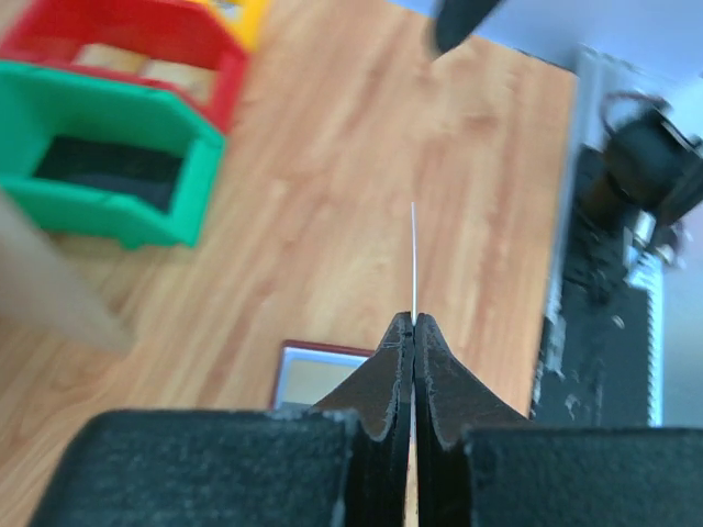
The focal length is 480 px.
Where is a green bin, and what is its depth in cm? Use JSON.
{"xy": [35, 114], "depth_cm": 41.8}
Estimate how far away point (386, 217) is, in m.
0.492
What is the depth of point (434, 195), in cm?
52.0
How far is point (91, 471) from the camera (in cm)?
3.0
